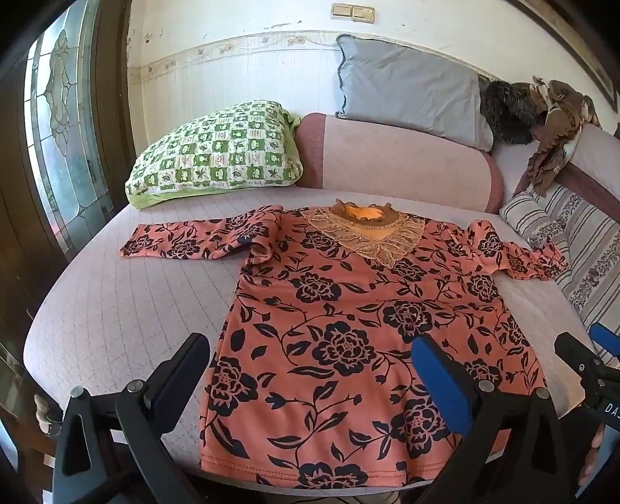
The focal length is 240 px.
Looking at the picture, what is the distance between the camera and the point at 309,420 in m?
0.207

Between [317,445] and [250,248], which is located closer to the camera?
[317,445]

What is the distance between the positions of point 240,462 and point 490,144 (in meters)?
1.238

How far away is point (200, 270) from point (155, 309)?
11.0 cm

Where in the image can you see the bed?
[97, 310]

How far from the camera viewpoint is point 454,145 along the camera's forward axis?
68.0cm

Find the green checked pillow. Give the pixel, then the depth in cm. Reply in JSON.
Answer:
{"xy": [217, 151], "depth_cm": 54.1}

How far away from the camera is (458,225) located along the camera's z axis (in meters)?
0.586

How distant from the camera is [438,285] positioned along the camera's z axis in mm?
367

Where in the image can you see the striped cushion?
(574, 248)

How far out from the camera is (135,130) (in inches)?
32.01

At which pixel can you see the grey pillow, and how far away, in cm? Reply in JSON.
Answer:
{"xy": [403, 101], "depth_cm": 65.2}

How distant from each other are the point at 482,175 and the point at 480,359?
0.746 m

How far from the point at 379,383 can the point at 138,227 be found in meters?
0.593

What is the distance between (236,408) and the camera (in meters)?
0.209

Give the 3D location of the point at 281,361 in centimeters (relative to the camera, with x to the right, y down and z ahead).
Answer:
(-3.1, 10.9, 25.7)

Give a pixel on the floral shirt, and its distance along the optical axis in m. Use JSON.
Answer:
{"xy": [349, 330], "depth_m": 0.290}

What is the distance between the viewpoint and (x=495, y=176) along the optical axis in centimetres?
66.4

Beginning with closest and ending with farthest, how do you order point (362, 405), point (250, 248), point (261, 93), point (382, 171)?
point (362, 405)
point (250, 248)
point (382, 171)
point (261, 93)

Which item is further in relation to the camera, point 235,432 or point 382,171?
point 382,171

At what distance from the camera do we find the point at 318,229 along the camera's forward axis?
0.490 m

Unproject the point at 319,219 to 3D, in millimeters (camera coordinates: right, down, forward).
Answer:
(23, -105, 522)
